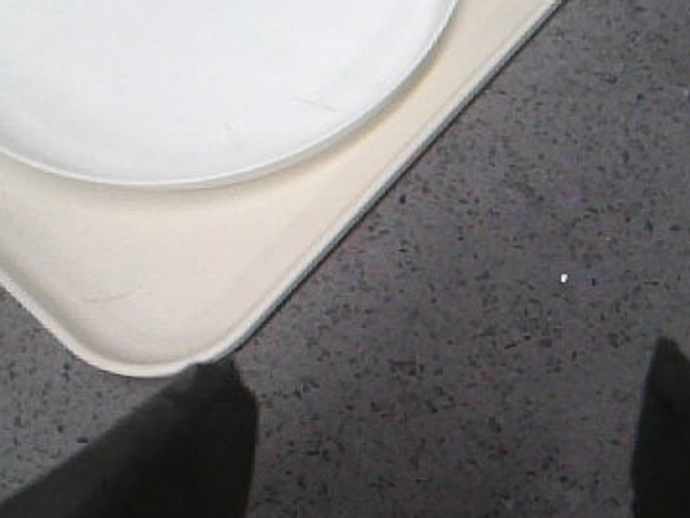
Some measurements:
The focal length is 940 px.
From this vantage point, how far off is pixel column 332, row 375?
About 10.5 inches
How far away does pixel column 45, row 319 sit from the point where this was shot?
About 10.7 inches
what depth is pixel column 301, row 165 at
About 11.5 inches
